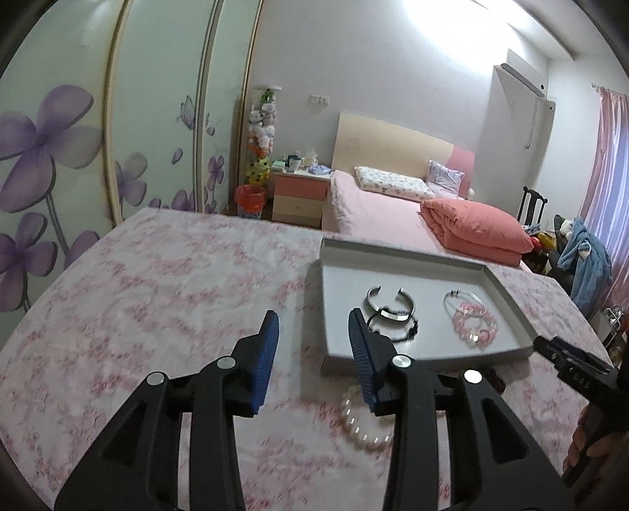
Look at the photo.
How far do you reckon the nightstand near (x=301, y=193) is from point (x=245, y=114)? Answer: ~894 mm
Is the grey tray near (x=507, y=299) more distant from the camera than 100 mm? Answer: yes
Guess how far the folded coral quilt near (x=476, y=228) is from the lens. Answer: ~1103 mm
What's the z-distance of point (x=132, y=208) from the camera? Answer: ~792 mm
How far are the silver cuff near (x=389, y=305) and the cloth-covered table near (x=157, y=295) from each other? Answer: ~292 mm
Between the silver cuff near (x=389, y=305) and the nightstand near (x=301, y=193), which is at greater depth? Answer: the nightstand
